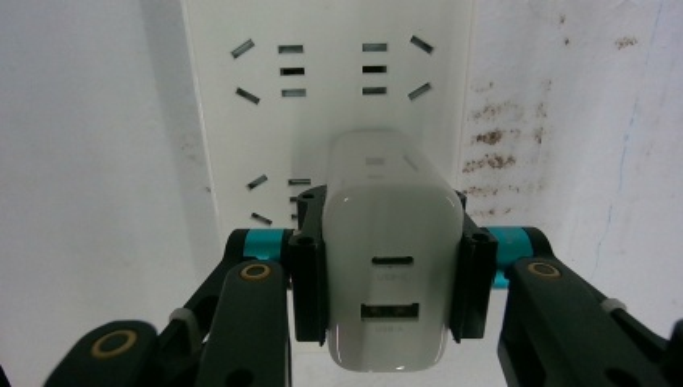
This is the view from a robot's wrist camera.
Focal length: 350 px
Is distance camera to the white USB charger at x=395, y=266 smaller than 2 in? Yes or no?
no

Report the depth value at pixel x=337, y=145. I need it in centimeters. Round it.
Estimated at 11 cm.

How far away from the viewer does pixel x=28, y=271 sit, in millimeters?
I'd say 160 mm.

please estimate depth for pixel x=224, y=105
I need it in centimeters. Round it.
I'd say 11 cm.

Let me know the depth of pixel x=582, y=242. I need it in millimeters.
164 mm or so.

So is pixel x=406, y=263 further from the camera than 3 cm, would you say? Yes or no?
yes

